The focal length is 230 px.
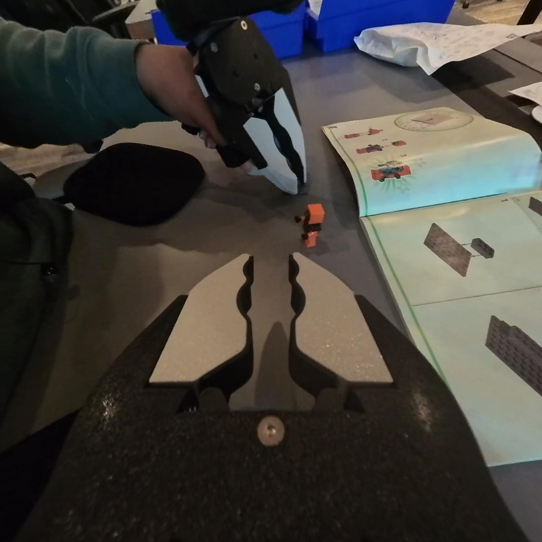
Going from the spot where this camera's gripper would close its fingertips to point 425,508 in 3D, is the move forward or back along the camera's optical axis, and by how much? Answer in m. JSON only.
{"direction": "back", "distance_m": 0.105}

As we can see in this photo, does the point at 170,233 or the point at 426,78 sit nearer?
the point at 170,233

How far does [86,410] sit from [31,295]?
244 mm

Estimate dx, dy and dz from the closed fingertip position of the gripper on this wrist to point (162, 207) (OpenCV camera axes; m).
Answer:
(-0.128, -0.066, 0.122)

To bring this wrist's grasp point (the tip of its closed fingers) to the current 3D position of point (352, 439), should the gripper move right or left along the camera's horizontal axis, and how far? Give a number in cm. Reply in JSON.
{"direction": "right", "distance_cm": 1.7}

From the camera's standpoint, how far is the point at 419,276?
19.4 centimetres

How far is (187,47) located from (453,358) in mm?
299

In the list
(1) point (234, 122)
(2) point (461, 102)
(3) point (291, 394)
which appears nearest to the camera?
(3) point (291, 394)

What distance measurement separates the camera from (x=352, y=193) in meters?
0.258

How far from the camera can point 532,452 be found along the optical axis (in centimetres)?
13.1

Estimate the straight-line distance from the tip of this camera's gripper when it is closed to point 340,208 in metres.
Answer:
0.142

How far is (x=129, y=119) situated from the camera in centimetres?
24.8

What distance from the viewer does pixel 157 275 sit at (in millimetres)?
230

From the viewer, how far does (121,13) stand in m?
0.793

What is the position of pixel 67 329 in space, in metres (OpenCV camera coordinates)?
(-0.188, 0.054, 0.210)

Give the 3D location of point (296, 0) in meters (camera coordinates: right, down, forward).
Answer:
(0.014, -0.153, 0.129)

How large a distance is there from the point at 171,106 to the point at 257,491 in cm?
28.7

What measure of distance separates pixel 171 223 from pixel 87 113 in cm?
13.8

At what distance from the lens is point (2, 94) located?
0.231 m

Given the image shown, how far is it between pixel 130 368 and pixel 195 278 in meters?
0.162

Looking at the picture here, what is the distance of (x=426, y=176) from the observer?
22.6 centimetres

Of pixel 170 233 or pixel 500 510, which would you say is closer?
pixel 500 510

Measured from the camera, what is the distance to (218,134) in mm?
217

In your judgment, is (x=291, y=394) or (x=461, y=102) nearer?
(x=291, y=394)

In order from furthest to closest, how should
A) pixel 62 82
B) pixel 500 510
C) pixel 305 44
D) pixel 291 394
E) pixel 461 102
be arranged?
pixel 305 44 → pixel 461 102 → pixel 62 82 → pixel 291 394 → pixel 500 510

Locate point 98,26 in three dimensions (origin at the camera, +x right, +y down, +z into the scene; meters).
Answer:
(-0.619, -0.879, 0.817)

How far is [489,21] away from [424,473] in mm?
3894
